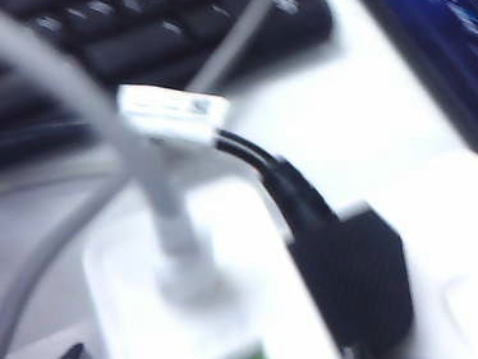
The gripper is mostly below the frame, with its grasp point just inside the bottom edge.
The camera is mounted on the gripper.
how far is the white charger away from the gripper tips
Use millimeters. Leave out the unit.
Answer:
4
